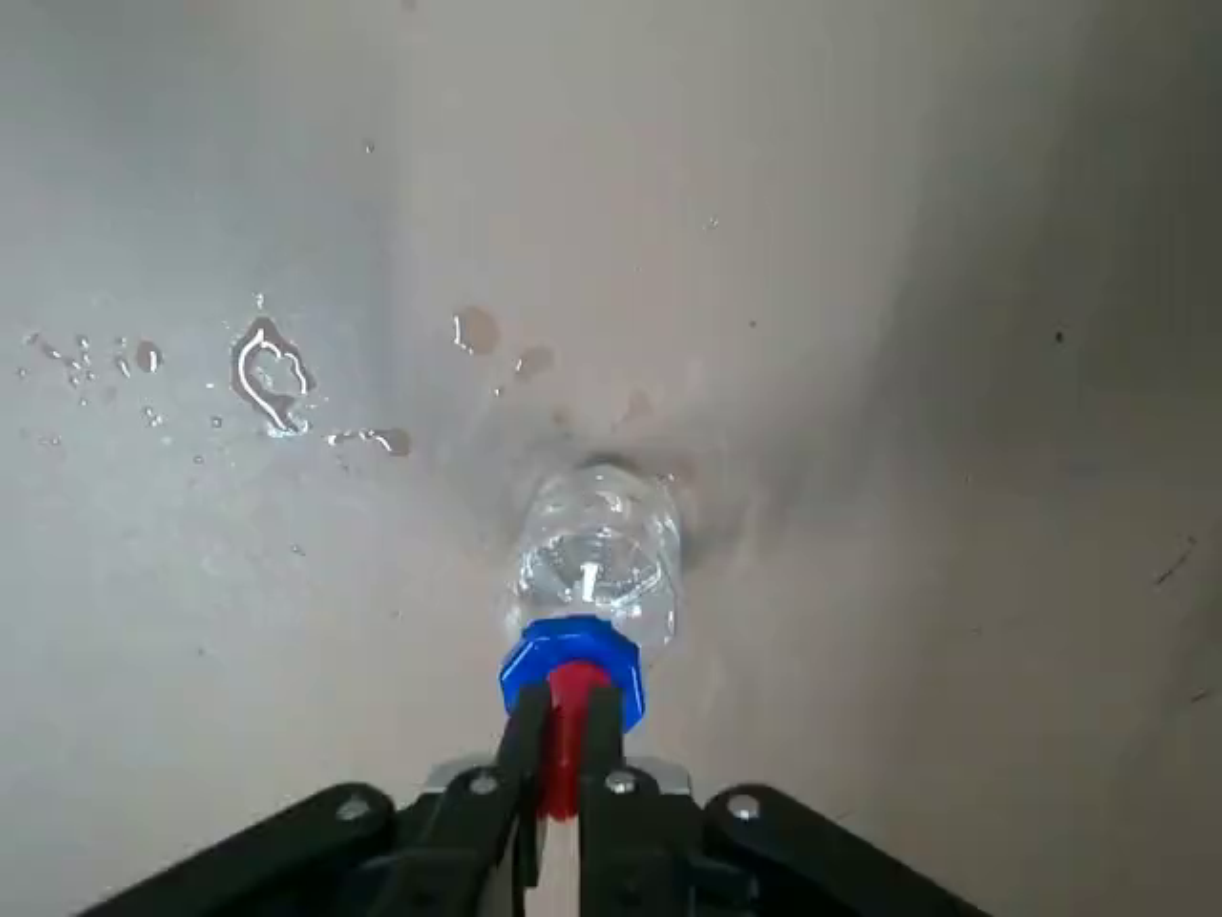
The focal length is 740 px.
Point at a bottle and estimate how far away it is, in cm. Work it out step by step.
Position in the image: (592, 600)
Edge pixels: (510, 631), (661, 650)
Size in the image = √((661 − 510)² + (650 − 631)²) = 152 px
Physical size ≈ 4.5 cm
Distance = focal length × physical size / size in the image = 740 × 4.5 / 152 = 21.9 cm
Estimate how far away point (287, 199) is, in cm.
25.3
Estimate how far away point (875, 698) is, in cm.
29.3
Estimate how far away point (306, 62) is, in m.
0.240
